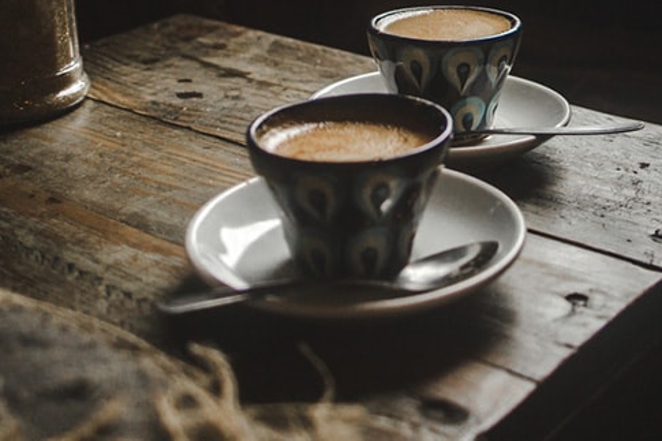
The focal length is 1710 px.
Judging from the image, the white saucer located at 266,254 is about 13.3 cm long.
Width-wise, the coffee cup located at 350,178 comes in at 7.5 cm.
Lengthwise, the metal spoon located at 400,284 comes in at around 12.8 cm.
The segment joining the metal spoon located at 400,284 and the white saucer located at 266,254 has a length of 6.4 cm.
